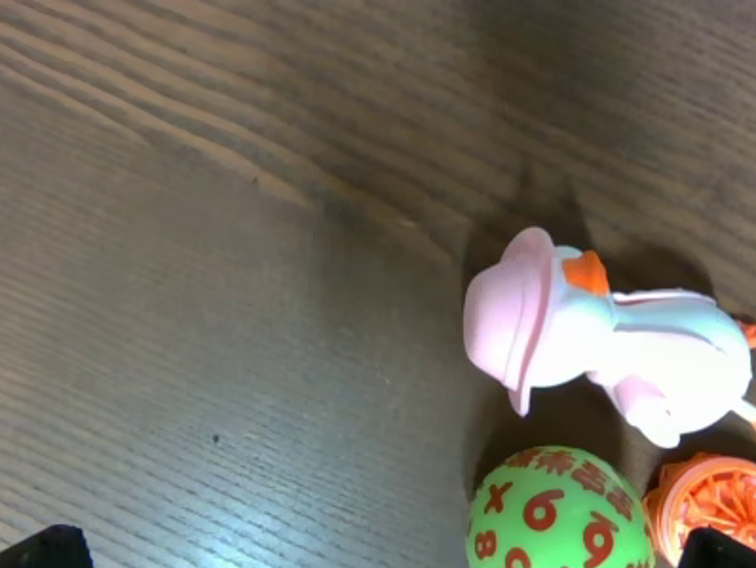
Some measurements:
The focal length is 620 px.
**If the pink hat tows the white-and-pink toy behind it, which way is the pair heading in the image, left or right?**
left

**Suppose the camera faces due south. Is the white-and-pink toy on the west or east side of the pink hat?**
west

